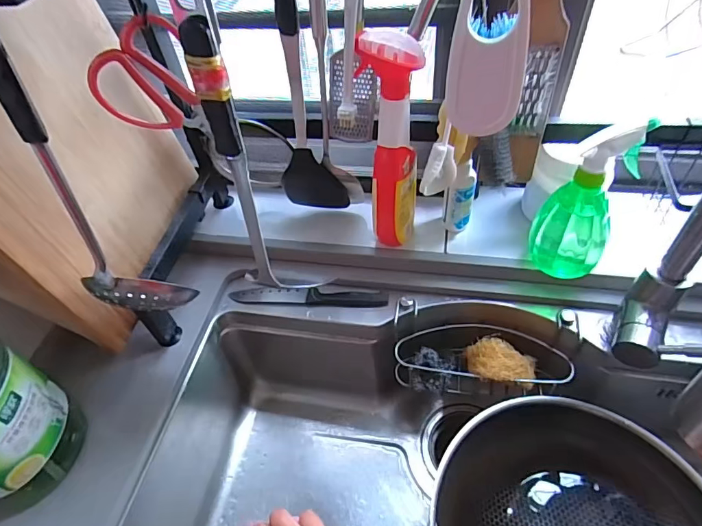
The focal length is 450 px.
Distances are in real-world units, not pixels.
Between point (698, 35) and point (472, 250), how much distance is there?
0.354m

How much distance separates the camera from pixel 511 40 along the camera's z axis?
24.6cm

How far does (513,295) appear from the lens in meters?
0.615

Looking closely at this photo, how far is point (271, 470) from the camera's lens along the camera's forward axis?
68.5 cm

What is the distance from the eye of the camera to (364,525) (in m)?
0.627

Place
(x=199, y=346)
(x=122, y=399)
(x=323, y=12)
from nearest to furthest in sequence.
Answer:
(x=323, y=12), (x=122, y=399), (x=199, y=346)

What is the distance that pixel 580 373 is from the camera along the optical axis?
1.940ft

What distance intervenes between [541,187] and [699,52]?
0.208 metres

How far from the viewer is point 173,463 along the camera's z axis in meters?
0.563

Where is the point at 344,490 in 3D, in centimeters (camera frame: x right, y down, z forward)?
(-1.0, 33.5, 66.0)

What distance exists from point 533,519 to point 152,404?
0.472 meters

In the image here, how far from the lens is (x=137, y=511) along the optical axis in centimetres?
49.9

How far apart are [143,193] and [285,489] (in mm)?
467

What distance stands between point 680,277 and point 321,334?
0.422 meters

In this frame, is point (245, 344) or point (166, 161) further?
point (245, 344)

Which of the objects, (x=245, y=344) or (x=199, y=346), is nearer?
(x=199, y=346)

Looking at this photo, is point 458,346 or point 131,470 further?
point 458,346

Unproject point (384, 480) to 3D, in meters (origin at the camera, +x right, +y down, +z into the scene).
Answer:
(0.050, 0.322, 0.665)

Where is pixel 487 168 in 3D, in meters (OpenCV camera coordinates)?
(0.164, -0.114, 0.540)

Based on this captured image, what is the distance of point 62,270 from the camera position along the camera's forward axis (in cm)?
46.6

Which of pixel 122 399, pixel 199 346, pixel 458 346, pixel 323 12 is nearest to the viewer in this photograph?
pixel 323 12

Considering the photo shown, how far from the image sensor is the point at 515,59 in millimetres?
253

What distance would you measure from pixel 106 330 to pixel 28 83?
0.879 feet
